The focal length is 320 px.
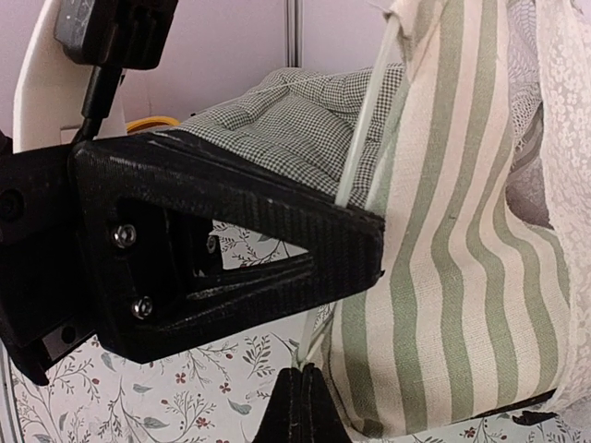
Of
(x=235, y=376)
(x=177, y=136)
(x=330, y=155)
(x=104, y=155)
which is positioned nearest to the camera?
(x=104, y=155)

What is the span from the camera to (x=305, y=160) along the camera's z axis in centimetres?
45.3

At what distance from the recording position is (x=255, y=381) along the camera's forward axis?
12.61 inches

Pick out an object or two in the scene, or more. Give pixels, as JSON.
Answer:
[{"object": "thin pole", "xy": [365, 129]}, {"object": "tent", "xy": [462, 231]}]

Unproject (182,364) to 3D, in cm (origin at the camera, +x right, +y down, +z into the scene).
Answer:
(-13.5, 17.0, 32.9)

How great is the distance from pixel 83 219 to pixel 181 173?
30mm

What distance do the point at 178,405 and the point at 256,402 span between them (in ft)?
0.296

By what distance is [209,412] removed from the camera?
296 millimetres

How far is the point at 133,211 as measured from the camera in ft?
0.241

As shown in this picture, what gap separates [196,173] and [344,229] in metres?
0.036

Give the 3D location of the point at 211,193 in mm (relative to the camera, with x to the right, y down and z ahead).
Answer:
(-19, -6, 68)

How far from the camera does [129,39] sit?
0.074 m

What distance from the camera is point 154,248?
8.1cm

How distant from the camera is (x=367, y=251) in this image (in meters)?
0.070

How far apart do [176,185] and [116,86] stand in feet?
0.168

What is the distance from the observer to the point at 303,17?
2.006ft

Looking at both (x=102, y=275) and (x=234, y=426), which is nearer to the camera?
(x=102, y=275)

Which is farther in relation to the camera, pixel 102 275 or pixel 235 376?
pixel 235 376
